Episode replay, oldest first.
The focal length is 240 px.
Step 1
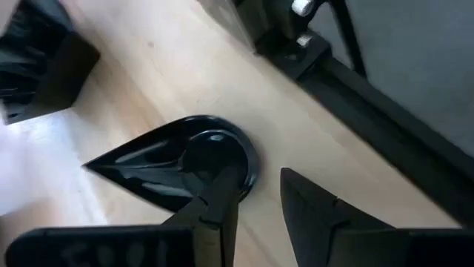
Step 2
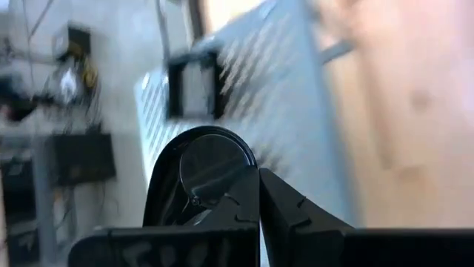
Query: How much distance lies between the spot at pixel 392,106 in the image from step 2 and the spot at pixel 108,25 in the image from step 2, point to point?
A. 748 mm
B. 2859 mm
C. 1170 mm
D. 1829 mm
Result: B.
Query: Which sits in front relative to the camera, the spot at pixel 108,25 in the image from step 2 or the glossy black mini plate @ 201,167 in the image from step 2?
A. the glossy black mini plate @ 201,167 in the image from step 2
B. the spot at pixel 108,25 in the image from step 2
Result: A.
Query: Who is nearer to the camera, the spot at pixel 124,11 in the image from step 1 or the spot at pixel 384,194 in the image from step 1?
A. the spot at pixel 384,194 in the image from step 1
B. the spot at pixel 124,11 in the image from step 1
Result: A.
